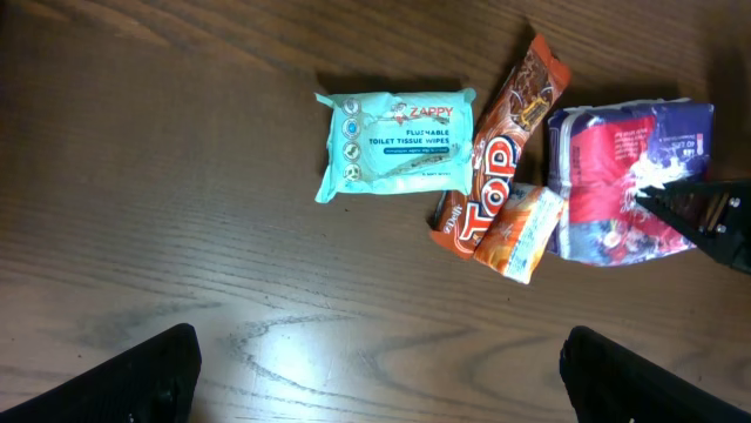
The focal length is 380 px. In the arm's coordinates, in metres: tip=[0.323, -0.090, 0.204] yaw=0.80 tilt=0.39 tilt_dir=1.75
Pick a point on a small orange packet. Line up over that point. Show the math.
Small orange packet: pixel (509, 250)
Where the gripper would land: (314, 217)
Offset right in the picture: about 0.143 m
Offset up in the picture: about -0.020 m
Picture right, in the arm's axes = (cos(yaw), sin(yaw)) = (cos(0.80), sin(0.80)) = (0.697, 0.717)
Picture up, in the arm's axes = (-sin(yaw), cos(yaw)) = (-0.717, 0.697)
Move = offset right * picture right + offset up * picture up = 0.143 * (0.697, 0.717) + (-0.020) * (-0.717, 0.697) = (0.114, 0.089) m
New position = tip + move = (0.323, -0.090) + (0.114, 0.089) = (0.437, -0.001) m
Distance to move = sqrt(0.114^2 + 0.089^2) = 0.145 m
Already lined up (within 0.02 m)? 0.145 >= 0.02, so no
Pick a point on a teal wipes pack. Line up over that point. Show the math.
Teal wipes pack: pixel (400, 134)
Where the gripper would land: (314, 217)
Offset right in the picture: about 0.060 m
Offset up in the picture: about 0.065 m
Picture right, in the arm's axes = (cos(yaw), sin(yaw)) = (cos(0.80), sin(0.80)) = (0.697, 0.717)
Picture up, in the arm's axes = (-sin(yaw), cos(yaw)) = (-0.717, 0.697)
Move = offset right * picture right + offset up * picture up = 0.060 * (0.697, 0.717) + 0.065 * (-0.717, 0.697) = (-0.005, 0.088) m
New position = tip + move = (0.323, -0.090) + (-0.005, 0.088) = (0.318, -0.002) m
Distance to move = sqrt((-0.005)^2 + 0.088^2) = 0.088 m
Already lined up (within 0.02 m)? 0.088 >= 0.02, so no
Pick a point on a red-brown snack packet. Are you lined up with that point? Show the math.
Red-brown snack packet: pixel (535, 84)
Where the gripper would land: (314, 217)
Offset right in the picture: about 0.166 m
Offset up in the picture: about 0.106 m
Picture right, in the arm's axes = (cos(yaw), sin(yaw)) = (cos(0.80), sin(0.80)) = (0.697, 0.717)
Picture up, in the arm's axes = (-sin(yaw), cos(yaw)) = (-0.717, 0.697)
Move = offset right * picture right + offset up * picture up = 0.166 * (0.697, 0.717) + 0.106 * (-0.717, 0.697) = (0.040, 0.193) m
New position = tip + move = (0.323, -0.090) + (0.040, 0.193) = (0.363, 0.103) m
Distance to move = sqrt(0.040^2 + 0.193^2) = 0.197 m
Lined up (within 0.02 m)? 0.197 >= 0.02, so no
